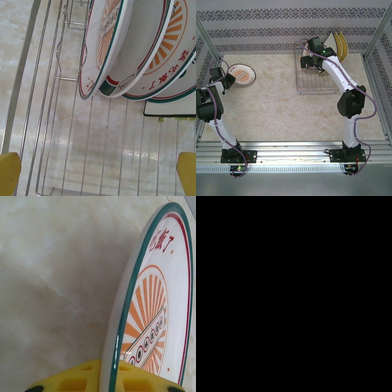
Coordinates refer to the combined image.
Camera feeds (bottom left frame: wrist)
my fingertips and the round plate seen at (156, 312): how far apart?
About 79 millimetres.
